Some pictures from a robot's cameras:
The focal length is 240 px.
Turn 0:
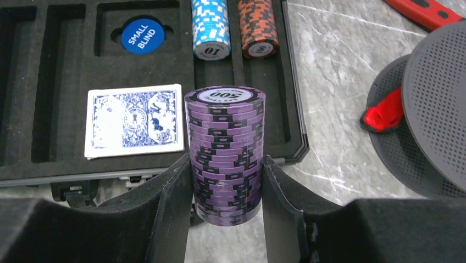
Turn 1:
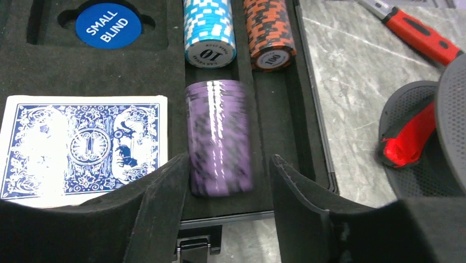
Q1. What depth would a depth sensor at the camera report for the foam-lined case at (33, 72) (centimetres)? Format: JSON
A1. {"estimate_cm": 15.0}

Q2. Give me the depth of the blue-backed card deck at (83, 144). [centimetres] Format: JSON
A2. {"estimate_cm": 13.9}

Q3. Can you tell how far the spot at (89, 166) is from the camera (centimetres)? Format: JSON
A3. {"estimate_cm": 13.7}

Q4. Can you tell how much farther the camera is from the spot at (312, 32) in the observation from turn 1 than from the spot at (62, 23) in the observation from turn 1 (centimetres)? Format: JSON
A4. {"estimate_cm": 10.4}

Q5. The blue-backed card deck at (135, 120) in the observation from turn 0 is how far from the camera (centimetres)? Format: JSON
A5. {"estimate_cm": 22.6}

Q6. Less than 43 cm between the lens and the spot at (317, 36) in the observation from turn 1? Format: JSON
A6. {"estimate": true}

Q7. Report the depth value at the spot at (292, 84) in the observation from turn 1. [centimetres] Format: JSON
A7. {"estimate_cm": 21.0}

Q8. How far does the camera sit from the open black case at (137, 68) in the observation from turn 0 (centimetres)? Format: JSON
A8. {"estimate_cm": 24.4}

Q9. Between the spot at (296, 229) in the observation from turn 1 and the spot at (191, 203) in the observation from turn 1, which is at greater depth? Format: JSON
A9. {"estimate": "spot at (191, 203) in the observation from turn 1"}

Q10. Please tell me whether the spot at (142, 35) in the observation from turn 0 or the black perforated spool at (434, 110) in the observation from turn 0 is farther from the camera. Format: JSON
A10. {"estimate": "spot at (142, 35) in the observation from turn 0"}

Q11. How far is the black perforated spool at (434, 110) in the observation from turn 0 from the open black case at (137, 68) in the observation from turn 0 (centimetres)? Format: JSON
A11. {"estimate_cm": 30.2}

